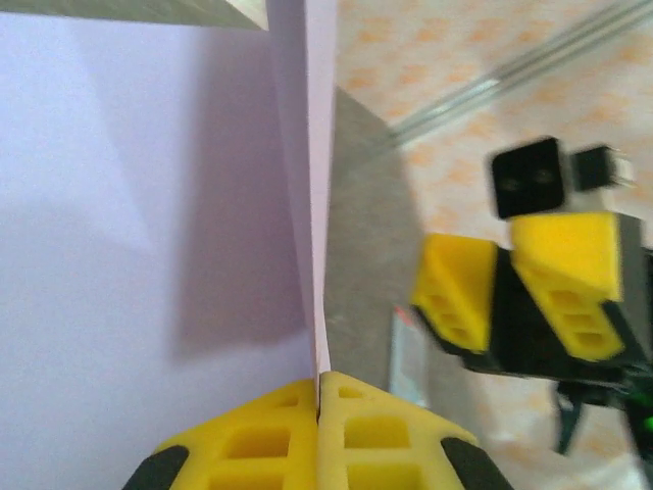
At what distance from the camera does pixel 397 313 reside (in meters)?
0.535

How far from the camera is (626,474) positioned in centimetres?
57.3

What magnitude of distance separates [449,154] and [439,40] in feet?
0.766

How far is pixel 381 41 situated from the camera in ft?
1.895

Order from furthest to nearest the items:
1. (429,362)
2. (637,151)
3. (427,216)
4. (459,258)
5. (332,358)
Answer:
(427,216) → (637,151) → (429,362) → (332,358) → (459,258)

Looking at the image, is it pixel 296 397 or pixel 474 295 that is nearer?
pixel 296 397

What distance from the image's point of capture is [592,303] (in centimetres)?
13.7

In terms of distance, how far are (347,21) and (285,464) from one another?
0.576 metres

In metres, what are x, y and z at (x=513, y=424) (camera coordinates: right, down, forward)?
(0.319, 0.296, 0.661)

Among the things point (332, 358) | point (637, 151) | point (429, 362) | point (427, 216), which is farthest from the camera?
point (427, 216)

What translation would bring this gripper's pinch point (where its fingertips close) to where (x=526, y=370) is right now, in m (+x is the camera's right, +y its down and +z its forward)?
(0.097, 0.025, 0.097)

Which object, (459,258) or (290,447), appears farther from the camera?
(459,258)

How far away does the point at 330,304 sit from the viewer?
0.414 meters

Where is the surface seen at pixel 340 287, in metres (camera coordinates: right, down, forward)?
(0.020, 0.045, 0.442)

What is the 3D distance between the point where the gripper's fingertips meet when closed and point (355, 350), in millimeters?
341

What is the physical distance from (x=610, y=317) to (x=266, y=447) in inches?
5.03

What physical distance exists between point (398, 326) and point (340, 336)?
5.43 inches

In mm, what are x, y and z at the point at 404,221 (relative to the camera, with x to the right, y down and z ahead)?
(143, -43, 691)

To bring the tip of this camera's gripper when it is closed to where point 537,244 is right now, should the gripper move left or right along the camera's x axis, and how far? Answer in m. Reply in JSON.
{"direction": "right", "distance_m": 0.073}

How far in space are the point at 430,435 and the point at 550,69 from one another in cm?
80.1

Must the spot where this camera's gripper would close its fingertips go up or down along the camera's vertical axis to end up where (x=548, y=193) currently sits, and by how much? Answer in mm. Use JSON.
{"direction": "up", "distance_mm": 63}

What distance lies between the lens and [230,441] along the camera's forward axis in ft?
0.219

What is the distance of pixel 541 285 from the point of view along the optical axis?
0.467 ft

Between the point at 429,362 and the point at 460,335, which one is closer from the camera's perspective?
the point at 460,335

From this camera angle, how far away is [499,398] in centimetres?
67.8

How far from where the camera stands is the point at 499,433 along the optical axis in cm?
67.2
